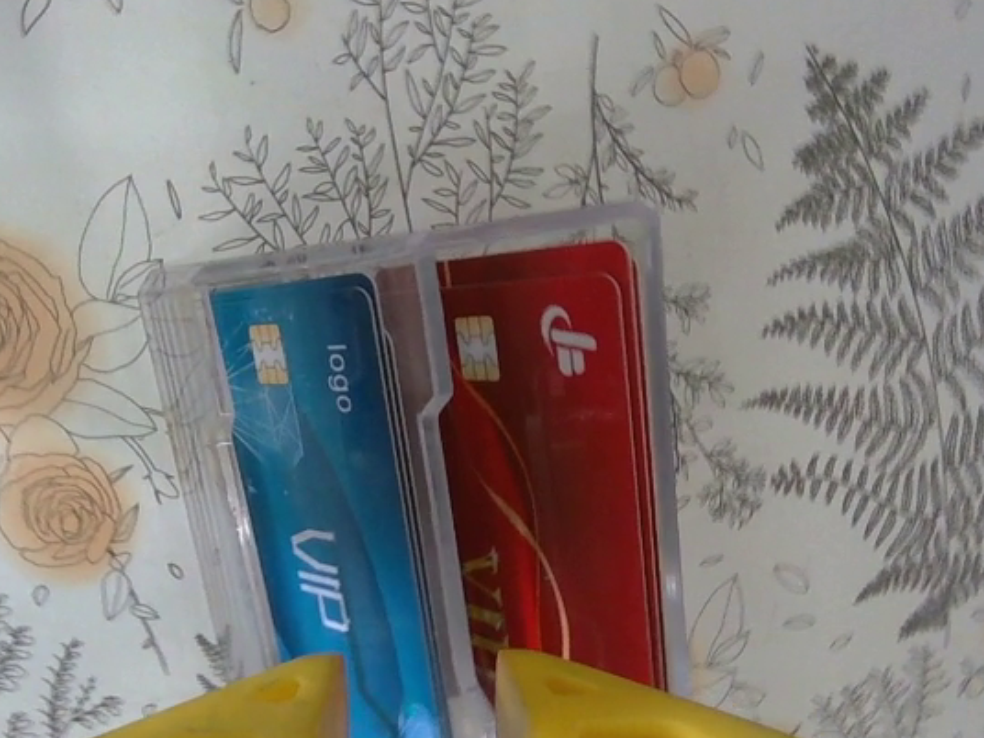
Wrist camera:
Q: Shift the hand to face the blue credit card @ (309,469): how much over and up or down, in cm? Reply in plain English.
A: Centering the claw on the blue credit card @ (309,469) means moving it 1.9 cm to the left and 1.1 cm up.
Q: how far till the fingertips are even with the blue credit card @ (309,469)
Report lengths in cm. Reply in plain English.
A: The approach depth from the fingertips to the blue credit card @ (309,469) is about 3.8 cm.
